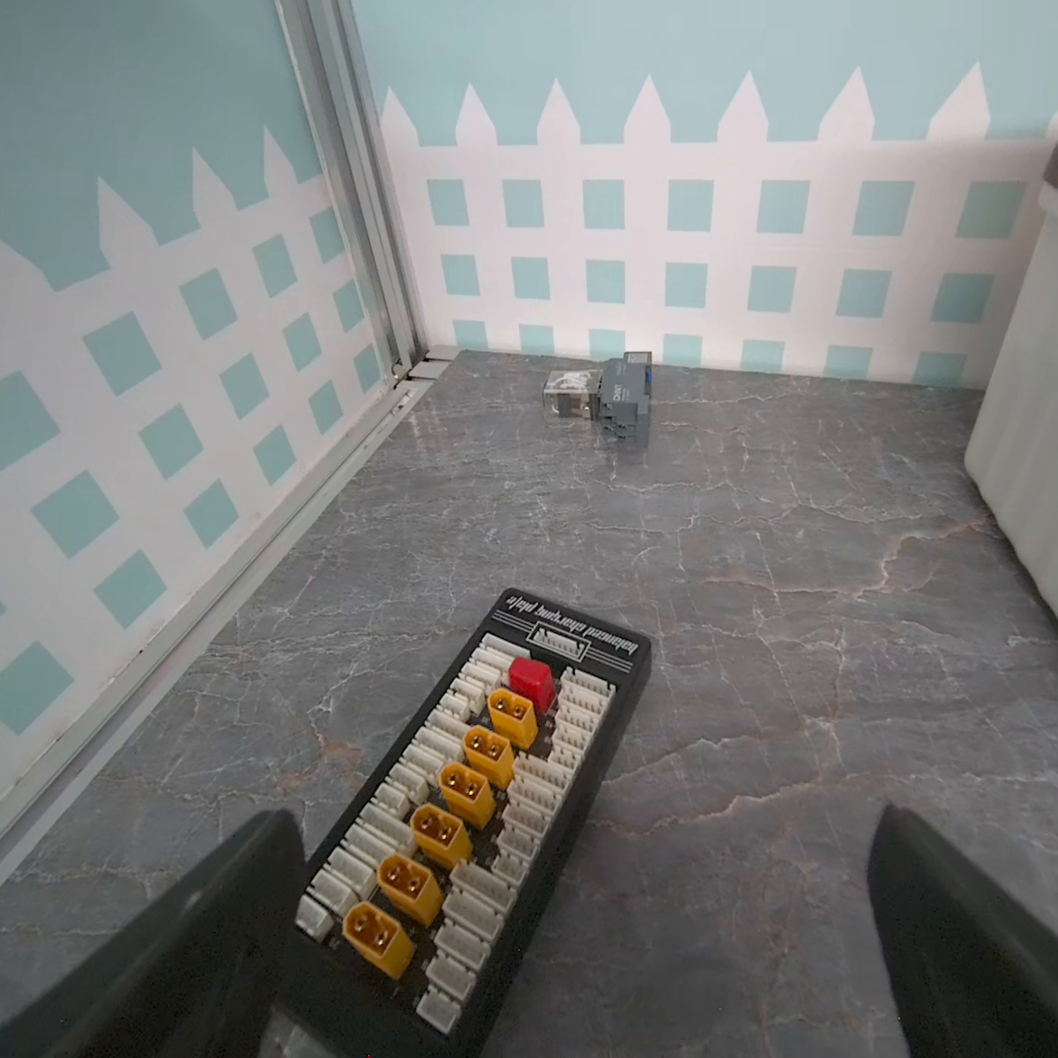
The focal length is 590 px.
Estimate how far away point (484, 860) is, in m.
0.18
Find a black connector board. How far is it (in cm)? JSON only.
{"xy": [366, 1011], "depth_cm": 14.9}
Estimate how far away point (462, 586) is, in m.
0.28
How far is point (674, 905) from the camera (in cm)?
18.0
